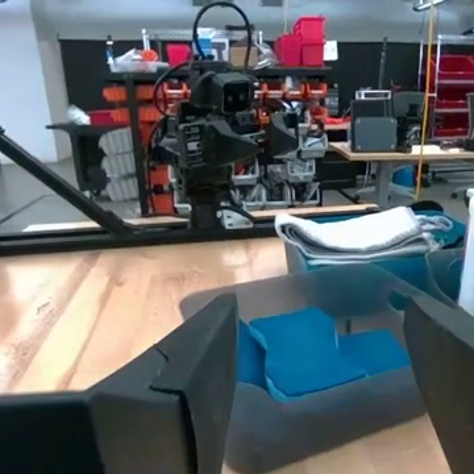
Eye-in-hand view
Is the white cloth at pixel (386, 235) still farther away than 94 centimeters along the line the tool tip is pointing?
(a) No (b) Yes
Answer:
a
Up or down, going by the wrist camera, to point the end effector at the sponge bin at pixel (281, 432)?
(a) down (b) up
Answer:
a
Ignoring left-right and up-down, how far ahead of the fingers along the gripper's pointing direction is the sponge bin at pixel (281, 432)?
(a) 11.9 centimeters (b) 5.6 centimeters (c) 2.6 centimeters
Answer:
a
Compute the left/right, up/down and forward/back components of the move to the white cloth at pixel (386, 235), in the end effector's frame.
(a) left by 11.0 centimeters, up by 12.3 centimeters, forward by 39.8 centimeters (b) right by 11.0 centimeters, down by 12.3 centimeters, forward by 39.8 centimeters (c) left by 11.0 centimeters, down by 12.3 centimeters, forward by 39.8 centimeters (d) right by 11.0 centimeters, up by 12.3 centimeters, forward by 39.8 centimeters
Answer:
b
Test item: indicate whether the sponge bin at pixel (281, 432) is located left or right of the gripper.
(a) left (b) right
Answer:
a
